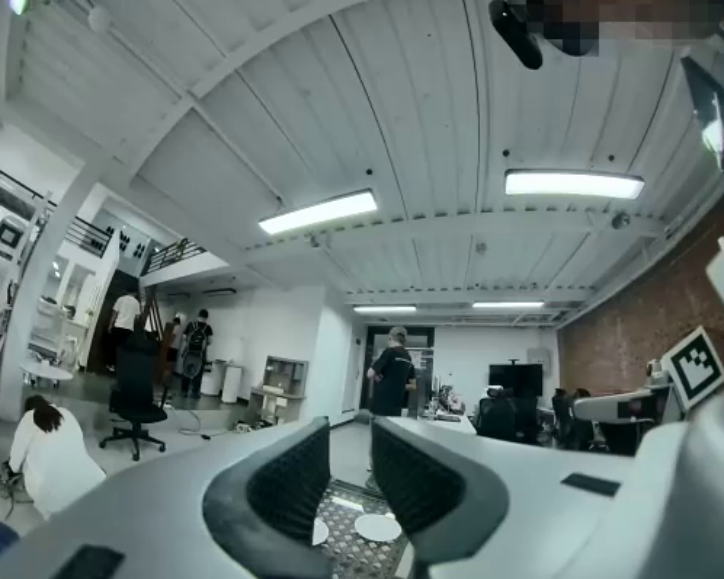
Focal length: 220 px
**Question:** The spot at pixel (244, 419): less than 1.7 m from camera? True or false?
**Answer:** False.

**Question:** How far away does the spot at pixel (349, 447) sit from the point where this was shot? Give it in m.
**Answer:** ~3.00 m.

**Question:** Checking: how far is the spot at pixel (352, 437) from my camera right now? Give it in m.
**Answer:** ~3.55 m.

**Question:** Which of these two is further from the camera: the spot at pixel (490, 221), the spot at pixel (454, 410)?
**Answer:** The spot at pixel (454, 410).

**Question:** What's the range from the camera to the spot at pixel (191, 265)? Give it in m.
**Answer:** ~3.97 m.

